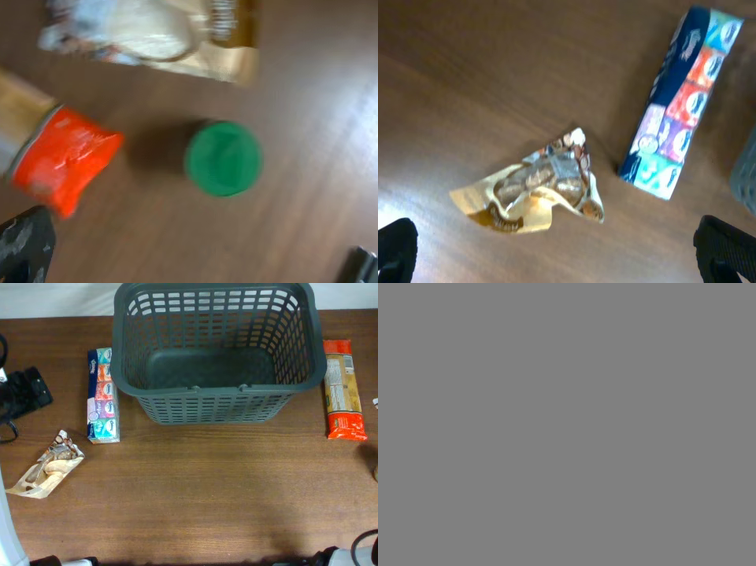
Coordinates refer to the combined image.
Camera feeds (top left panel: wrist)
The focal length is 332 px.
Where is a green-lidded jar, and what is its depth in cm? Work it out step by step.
Position in the image: (223, 158)
Opposite edges: (196, 134), (252, 184)
Size in the image = sqrt((252 - 196)^2 + (184 - 134)^2) = 75 px
Real size ≈ 6.6 cm
Distance from the camera = focal length * real size / size in the image = 332 * 6.6 / 75 = 29.2 cm
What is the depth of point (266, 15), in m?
0.383
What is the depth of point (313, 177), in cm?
38.6
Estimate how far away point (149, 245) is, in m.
0.358
